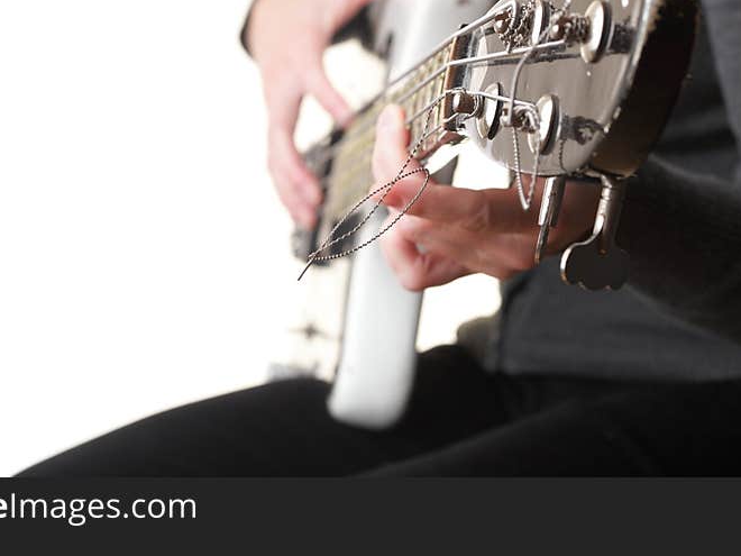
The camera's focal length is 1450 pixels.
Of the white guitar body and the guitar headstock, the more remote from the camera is the white guitar body.
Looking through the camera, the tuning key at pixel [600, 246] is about 0.68 m away.
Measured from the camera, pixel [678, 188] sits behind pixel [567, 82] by 0.20 m.
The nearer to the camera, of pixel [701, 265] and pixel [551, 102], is pixel [551, 102].
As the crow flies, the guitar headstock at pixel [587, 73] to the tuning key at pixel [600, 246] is 0.09 m.
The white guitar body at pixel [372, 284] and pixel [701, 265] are 0.36 m apart.
